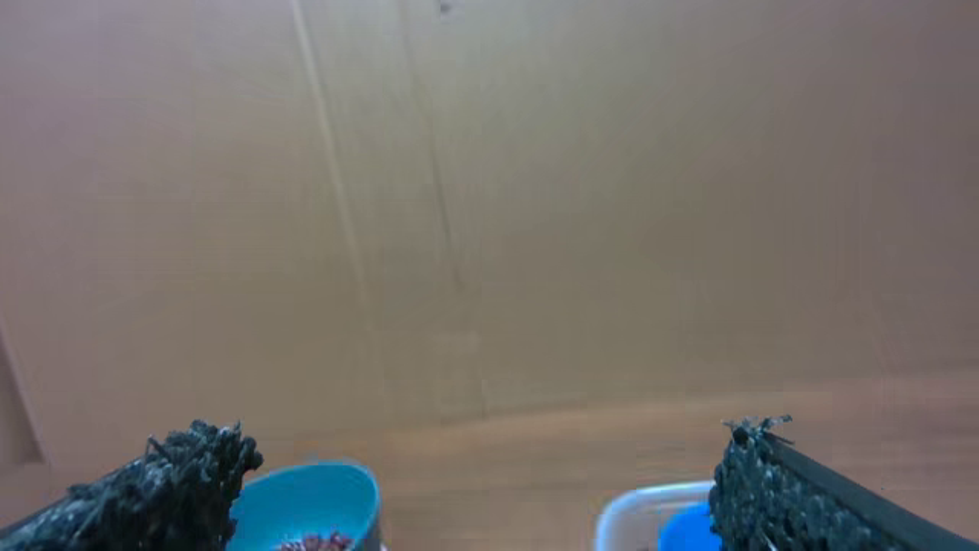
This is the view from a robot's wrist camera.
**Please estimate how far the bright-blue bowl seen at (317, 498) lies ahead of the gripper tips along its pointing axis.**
230mm

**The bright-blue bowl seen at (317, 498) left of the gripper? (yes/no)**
Yes

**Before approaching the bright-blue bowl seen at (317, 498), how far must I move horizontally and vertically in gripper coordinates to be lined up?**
Left by 145mm; down by 277mm

